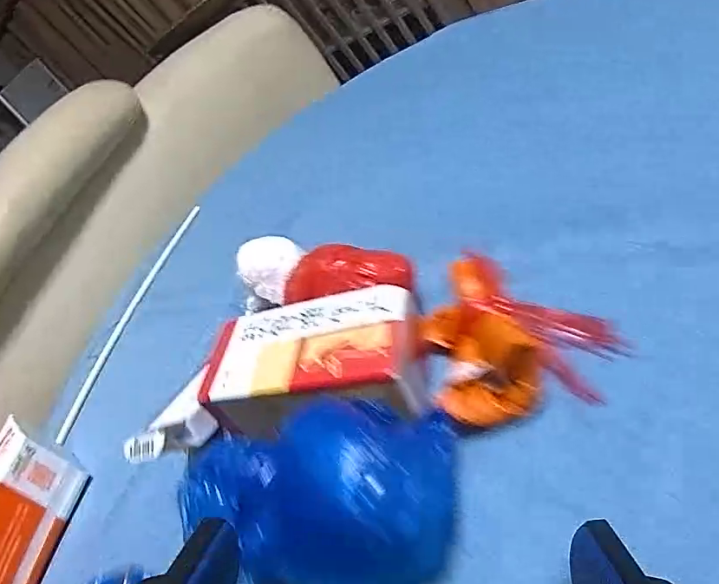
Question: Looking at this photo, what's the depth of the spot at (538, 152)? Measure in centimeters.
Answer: 29.9 cm.

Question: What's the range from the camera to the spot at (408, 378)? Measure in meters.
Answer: 0.180 m.

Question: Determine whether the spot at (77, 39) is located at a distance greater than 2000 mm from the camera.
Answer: Yes.

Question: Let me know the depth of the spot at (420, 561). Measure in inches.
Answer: 5.7 in.

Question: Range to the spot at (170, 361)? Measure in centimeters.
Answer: 40.7 cm.

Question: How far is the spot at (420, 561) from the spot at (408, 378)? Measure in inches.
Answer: 2.4 in.

